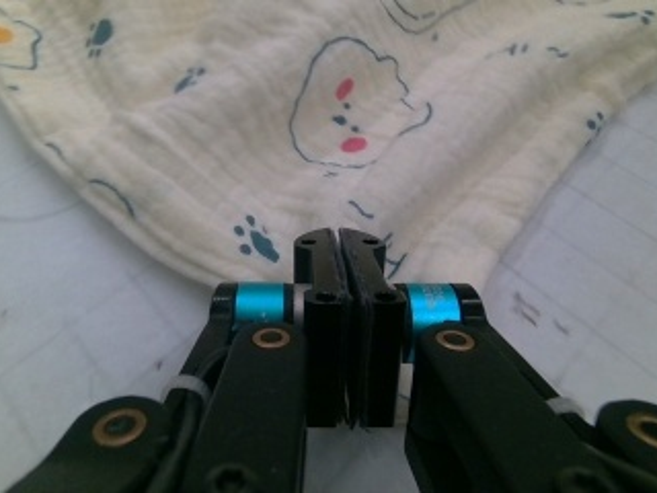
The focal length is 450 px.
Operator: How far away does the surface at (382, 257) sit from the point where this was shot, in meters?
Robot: 0.096 m
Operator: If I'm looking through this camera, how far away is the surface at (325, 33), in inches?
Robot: 6.0 in
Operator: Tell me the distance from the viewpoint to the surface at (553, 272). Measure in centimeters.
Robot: 13.1 cm
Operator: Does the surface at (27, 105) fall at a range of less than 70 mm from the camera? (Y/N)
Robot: N
